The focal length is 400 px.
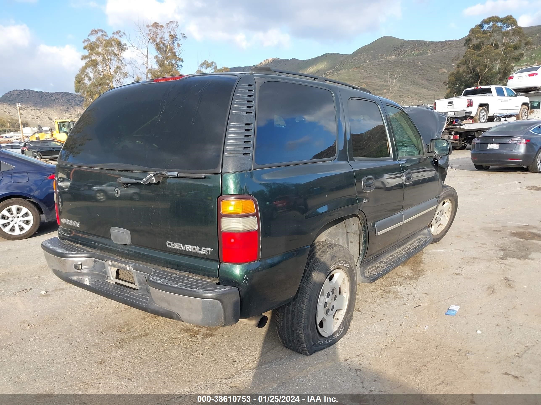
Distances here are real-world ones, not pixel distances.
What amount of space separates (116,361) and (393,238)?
2.74m

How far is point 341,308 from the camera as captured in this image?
3.26m

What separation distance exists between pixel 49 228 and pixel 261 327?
5862 millimetres

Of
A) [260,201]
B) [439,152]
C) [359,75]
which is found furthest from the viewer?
[359,75]

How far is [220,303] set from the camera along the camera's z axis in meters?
2.35

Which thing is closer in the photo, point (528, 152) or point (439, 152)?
point (439, 152)

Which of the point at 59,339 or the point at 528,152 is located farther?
the point at 528,152

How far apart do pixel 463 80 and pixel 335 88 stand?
4752 centimetres

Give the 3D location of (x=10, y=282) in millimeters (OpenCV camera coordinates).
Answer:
(-2943, 901, 4562)

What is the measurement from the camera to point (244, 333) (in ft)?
11.1

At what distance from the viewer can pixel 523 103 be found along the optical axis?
66.5 feet

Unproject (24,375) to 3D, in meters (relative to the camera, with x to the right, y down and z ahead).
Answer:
(-1.72, 1.22, 2.82)

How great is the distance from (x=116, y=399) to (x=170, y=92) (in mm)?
2070

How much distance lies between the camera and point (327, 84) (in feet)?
11.0

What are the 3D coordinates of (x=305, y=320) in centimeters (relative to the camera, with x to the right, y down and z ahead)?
(24, 83, 284)

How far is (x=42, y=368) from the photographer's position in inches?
115

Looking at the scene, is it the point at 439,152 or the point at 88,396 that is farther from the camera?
the point at 439,152

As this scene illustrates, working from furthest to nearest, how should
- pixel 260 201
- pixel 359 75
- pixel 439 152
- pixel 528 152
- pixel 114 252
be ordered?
pixel 359 75 → pixel 528 152 → pixel 439 152 → pixel 114 252 → pixel 260 201

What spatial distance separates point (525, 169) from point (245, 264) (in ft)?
42.9

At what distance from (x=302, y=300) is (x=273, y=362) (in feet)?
1.77

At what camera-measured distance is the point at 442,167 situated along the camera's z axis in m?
5.19

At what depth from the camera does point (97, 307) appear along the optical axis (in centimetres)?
387

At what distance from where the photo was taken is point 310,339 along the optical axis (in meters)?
2.93
